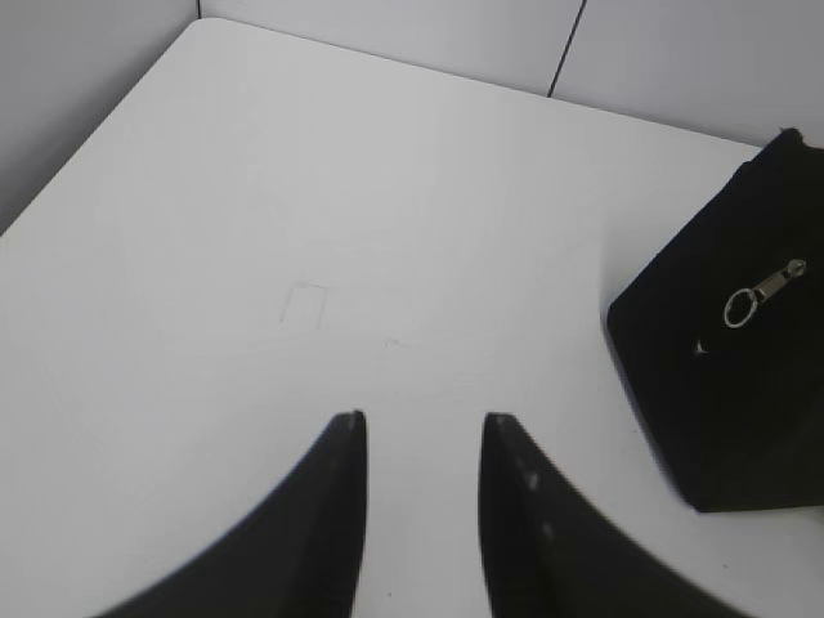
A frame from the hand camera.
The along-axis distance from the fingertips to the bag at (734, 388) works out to 21.5 centimetres.
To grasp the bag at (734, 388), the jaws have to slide right.
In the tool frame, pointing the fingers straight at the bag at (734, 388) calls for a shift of 17.5 centimetres to the right and 10.3 centimetres down.
